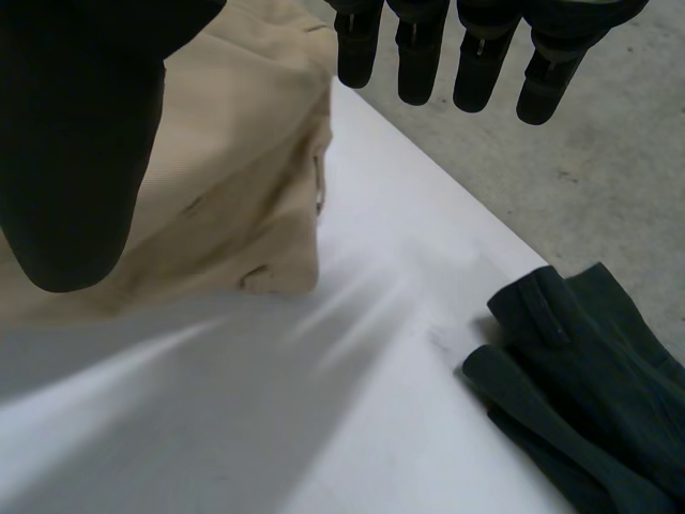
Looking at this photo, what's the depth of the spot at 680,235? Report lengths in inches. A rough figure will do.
About 22 in

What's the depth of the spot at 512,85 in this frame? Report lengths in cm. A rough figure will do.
About 59 cm

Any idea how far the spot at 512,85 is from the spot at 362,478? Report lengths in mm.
About 564 mm

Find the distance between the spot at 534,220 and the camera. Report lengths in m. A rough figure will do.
About 0.63 m

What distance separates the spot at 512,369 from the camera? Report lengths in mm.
About 288 mm

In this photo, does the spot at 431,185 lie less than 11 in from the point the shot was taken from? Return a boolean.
False

